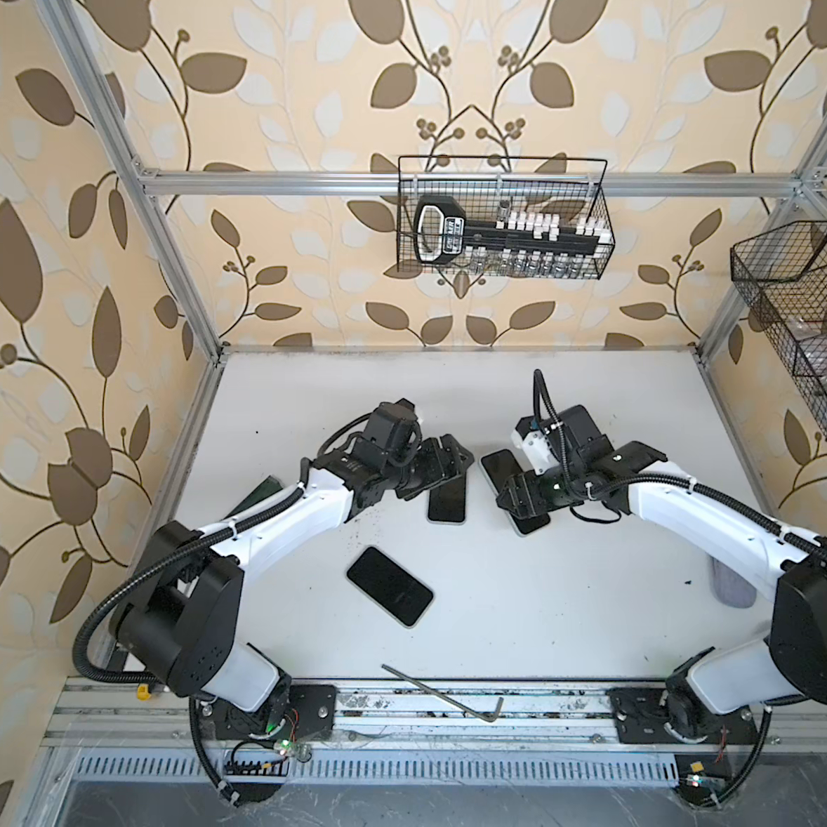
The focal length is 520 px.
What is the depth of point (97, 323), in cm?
84.3
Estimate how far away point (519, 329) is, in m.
1.22
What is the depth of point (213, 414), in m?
1.13
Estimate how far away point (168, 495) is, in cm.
104.0
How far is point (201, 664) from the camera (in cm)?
44.7
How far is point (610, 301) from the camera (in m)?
1.16
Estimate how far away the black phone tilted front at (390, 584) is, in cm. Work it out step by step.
Opposite edges: (357, 558), (423, 611)
Actual span ≈ 14.3 cm
Span in pixels = sqrt((423 - 357)^2 + (611 - 558)^2) = 85 px
Depth = focal length * actual span / span in pixels = 520 * 14.3 / 85 = 87.5 cm
